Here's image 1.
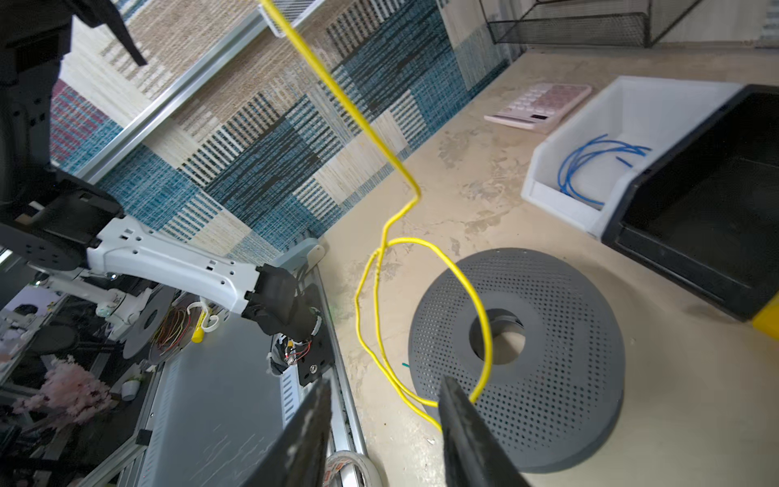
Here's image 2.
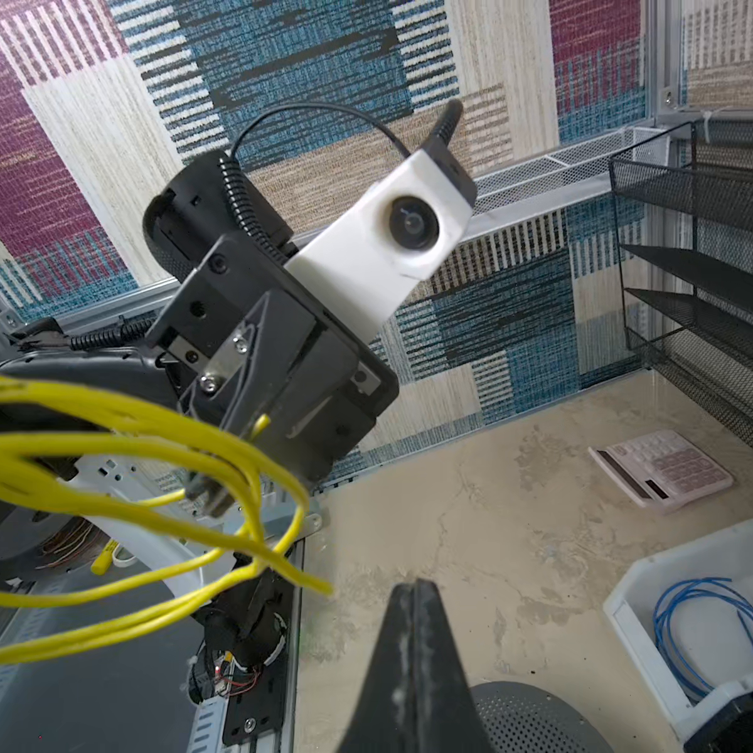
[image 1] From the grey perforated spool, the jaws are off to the left as seen in the photo.
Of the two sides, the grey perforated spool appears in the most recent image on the right.
